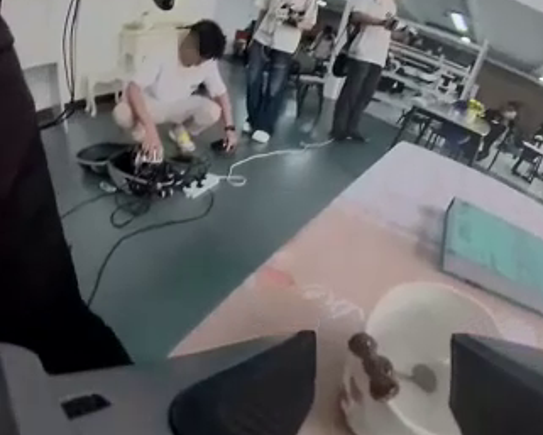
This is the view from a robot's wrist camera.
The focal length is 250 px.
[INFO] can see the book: yes
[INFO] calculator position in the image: no calculator visible
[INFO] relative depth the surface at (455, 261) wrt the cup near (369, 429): 0.111 metres
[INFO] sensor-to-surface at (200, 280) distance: 1.271 metres
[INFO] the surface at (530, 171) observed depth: 3.581 metres
